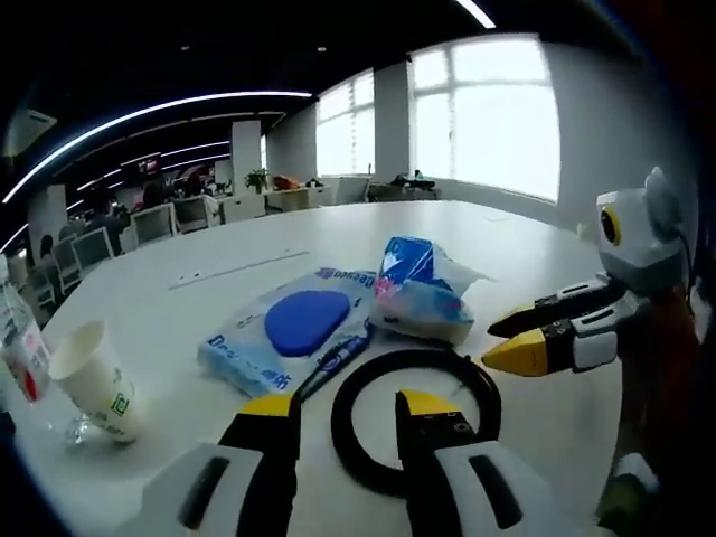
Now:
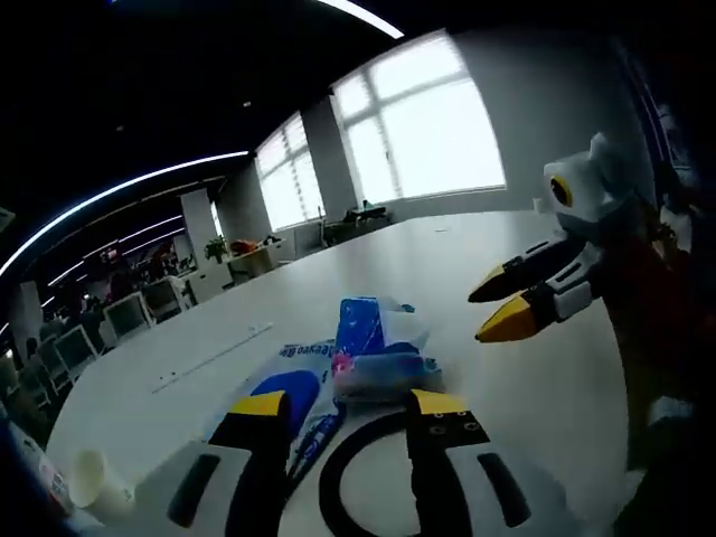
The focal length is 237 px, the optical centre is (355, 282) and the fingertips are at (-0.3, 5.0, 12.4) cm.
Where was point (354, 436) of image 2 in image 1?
[378, 361]
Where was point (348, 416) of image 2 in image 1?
[376, 340]
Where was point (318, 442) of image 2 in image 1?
[341, 358]
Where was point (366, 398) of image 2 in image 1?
[397, 327]
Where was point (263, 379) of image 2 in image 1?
[294, 292]
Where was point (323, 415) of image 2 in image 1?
[351, 335]
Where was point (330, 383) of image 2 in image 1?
[364, 306]
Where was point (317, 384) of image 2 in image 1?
[348, 307]
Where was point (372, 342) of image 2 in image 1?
[422, 272]
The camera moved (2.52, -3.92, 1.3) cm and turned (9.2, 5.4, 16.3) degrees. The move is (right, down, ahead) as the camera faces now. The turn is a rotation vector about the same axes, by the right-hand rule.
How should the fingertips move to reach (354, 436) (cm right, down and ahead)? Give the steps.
Same point in image 1: (378, 361)
Lens distortion: too large to triangulate
Depth by eye ≈ 17.3 cm
Right of the camera ≈ -0.1 cm
Down from the camera ≈ 13.3 cm
From the fingertips = (right, down, depth) - fingertips = (-0.1, 13.3, 17.3) - (-0.3, 5.0, 12.4) = (0.2, 8.3, 4.9) cm
Between the fingers? no
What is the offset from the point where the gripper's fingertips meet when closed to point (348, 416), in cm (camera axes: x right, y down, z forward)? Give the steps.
Same point in image 1: (376, 340)
Lens distortion: too large to triangulate
Depth by eye ≈ 20.6 cm
Right of the camera ≈ -0.6 cm
Down from the camera ≈ 13.2 cm
From the fingertips = (right, down, depth) - fingertips = (-0.6, 13.2, 20.6) - (-0.3, 5.0, 12.4) = (-0.3, 8.2, 8.2) cm
Between the fingers? no
